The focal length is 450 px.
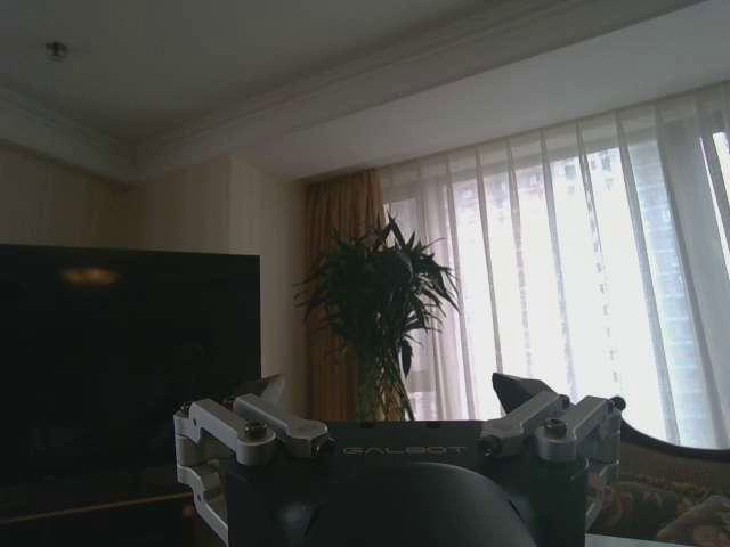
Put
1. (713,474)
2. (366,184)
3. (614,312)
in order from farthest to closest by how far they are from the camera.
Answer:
(366,184), (614,312), (713,474)

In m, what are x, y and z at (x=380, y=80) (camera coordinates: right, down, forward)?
(0.063, -0.894, 2.000)

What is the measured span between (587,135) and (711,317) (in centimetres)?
109.6

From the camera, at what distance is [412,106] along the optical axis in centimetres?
202.3

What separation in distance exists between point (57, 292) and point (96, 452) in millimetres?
675

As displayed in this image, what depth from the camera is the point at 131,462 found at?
181.3 cm

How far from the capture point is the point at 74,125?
7.885 ft

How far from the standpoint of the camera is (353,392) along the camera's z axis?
257.9 centimetres

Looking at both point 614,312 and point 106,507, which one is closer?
point 106,507

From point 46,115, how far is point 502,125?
2.35 metres

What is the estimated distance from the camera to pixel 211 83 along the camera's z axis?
2165 millimetres

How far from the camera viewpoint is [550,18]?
1.70 m

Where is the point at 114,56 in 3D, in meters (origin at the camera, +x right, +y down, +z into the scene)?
(-1.088, -0.968, 1.924)

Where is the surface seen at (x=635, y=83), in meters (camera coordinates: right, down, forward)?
(1.212, -0.884, 2.000)

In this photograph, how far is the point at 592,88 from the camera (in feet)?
6.60

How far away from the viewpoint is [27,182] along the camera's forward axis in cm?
225.5

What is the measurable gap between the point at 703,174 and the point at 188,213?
2.63 metres

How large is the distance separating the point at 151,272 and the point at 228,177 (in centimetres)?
67.2

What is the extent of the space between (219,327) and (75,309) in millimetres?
580

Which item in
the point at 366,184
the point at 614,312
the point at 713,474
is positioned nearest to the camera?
the point at 713,474

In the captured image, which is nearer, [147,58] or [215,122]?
[147,58]

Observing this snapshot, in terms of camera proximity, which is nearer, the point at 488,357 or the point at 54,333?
the point at 54,333

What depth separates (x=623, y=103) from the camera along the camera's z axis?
217.8cm
